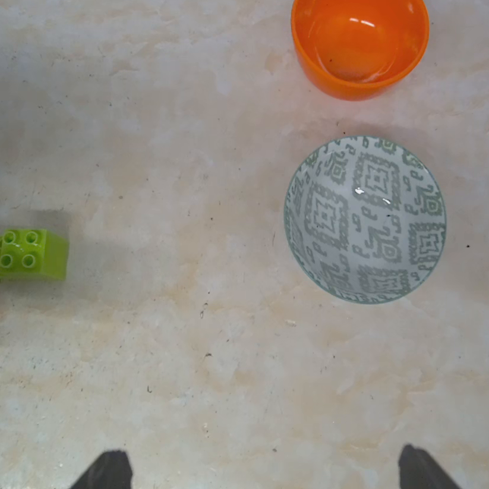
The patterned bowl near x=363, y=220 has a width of 119 millimeters.
